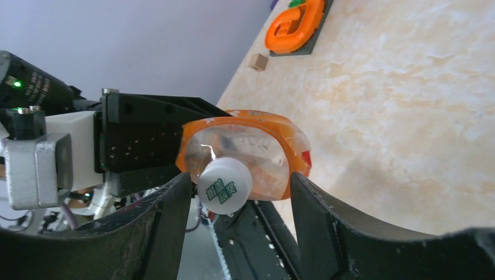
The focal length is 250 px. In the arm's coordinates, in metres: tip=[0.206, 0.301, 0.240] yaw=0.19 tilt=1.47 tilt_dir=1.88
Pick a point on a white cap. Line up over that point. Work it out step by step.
White cap: at (226, 179)
Where the gripper would land: (240, 176)
Offset right in the picture ≈ 0.002 m
Offset up in the picture ≈ -0.005 m
Picture right, in the arm's axes = (cos(yaw), sin(yaw)) = (cos(0.19), sin(0.19)) = (0.982, 0.189)
Picture up, in the arm's axes = (-sin(yaw), cos(yaw)) = (-0.189, 0.982)
Move = offset right × picture right + offset up × picture up = 0.002 × (0.982, 0.189) + (-0.005) × (-0.189, 0.982) = (0.003, -0.005) m
New position = tip + move = (0.206, 0.301) + (0.003, -0.005) = (0.209, 0.296) m
Distance to move = √(0.003² + (-0.005)²) = 0.006 m
Already lined up (within 0.02 m)? 0.006 < 0.02, so yes
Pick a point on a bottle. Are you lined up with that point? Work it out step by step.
Bottle: at (243, 151)
Where the gripper would land: (240, 176)
Offset right in the picture ≈ -0.011 m
Offset up in the picture ≈ 0.027 m
Picture right, in the arm's axes = (cos(yaw), sin(yaw)) = (cos(0.19), sin(0.19)) = (0.982, 0.189)
Picture up, in the arm's axes = (-sin(yaw), cos(yaw)) = (-0.189, 0.982)
Move = offset right × picture right + offset up × picture up = -0.011 × (0.982, 0.189) + 0.027 × (-0.189, 0.982) = (-0.016, 0.024) m
New position = tip + move = (0.206, 0.301) + (-0.016, 0.024) = (0.190, 0.325) m
Distance to move = √((-0.016)² + 0.024²) = 0.029 m
Lined up (within 0.02 m)? 0.029 ≥ 0.02, so no
